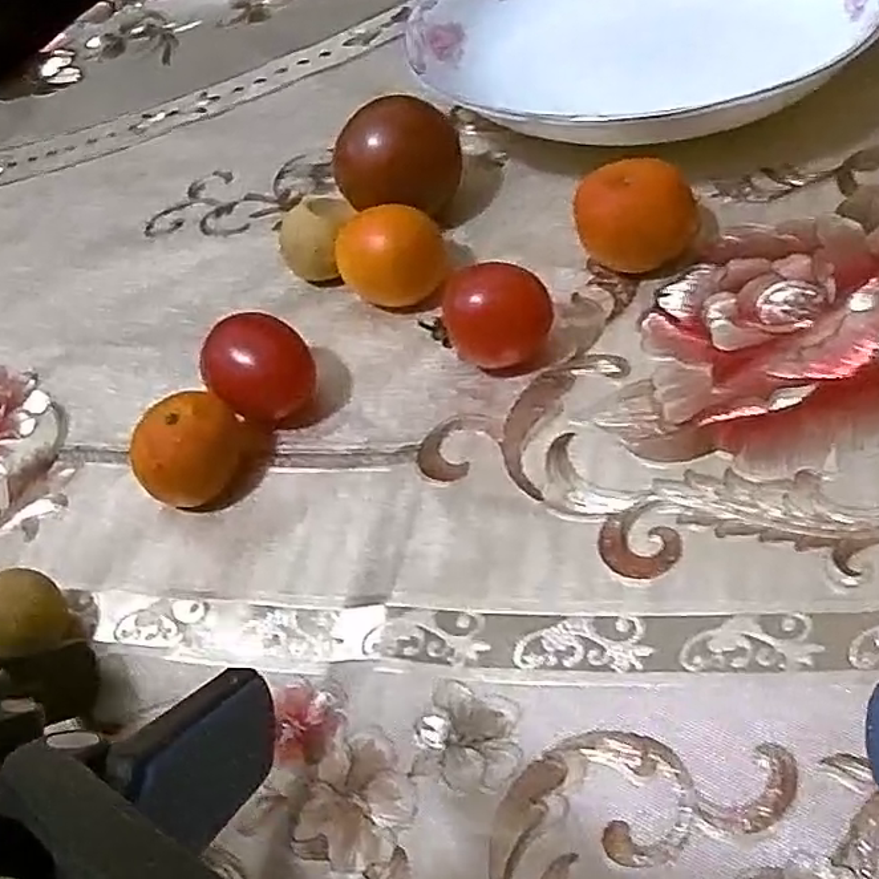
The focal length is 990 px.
If something struck the white plate at (x=659, y=20) on its left as seen in the photo, would the white plate at (x=659, y=20) move toward the edge or the middle of the frame?
the edge
Should the camera swing left or right to bring the white plate at (x=659, y=20) toward the centre of the view?
right
To shift a digital zoom from framing the small orange at (x=638, y=213) to framing the pale little fruit at (x=312, y=225), which horizontal direction must the view pan in the image, left or right?
left
Which way, right or left in the image, would the red tomato at (x=497, y=308) be shoved if the pale little fruit at (x=312, y=225) were pushed straight into it?
right
Is the horizontal gap from the small orange at (x=638, y=213) to the right edge bigger than half the image width?
no
